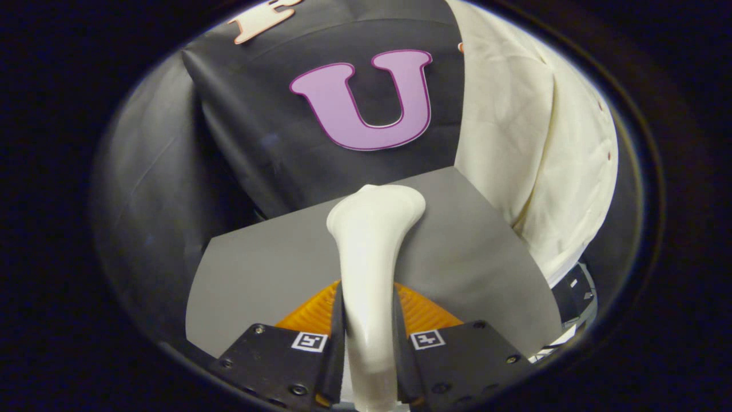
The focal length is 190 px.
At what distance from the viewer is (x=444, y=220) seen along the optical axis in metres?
0.201

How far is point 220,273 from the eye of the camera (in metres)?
0.225

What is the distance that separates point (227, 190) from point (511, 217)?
0.566 metres

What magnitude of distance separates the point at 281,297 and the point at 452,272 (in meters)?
0.183

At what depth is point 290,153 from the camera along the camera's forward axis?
43.3cm

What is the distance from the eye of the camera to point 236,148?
1.119 ft

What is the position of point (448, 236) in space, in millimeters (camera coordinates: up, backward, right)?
(-27, -184, 82)

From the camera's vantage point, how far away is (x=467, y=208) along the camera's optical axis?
203 millimetres

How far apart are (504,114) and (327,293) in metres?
0.213

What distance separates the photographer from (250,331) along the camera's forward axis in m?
0.057

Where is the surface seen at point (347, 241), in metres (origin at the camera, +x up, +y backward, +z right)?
(-0.028, -0.162, -0.020)

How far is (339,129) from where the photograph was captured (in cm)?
40.8

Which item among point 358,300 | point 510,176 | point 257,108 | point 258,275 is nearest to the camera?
point 358,300

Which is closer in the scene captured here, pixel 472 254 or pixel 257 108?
pixel 472 254

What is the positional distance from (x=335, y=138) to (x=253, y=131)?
8.48 inches

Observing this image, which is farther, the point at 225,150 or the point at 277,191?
the point at 277,191

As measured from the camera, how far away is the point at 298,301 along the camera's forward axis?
6.58 inches

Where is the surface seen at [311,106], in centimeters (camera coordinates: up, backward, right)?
(28.1, -34.7, -13.5)

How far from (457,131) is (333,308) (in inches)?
21.07

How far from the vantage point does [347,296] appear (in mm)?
124

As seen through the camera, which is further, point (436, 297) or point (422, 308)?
point (436, 297)

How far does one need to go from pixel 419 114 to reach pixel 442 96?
0.288 feet

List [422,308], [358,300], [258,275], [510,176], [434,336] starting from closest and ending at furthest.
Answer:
[434,336] < [422,308] < [358,300] < [510,176] < [258,275]
